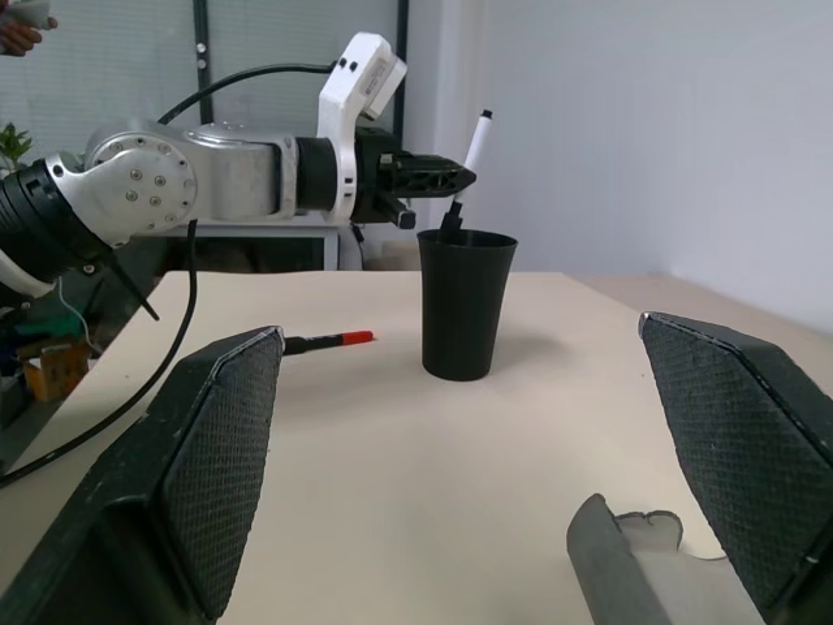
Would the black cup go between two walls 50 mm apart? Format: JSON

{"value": false}

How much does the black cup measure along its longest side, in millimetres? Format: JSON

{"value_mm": 131}

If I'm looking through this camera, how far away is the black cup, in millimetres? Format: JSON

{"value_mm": 407}

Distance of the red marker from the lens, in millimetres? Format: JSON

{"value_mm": 459}

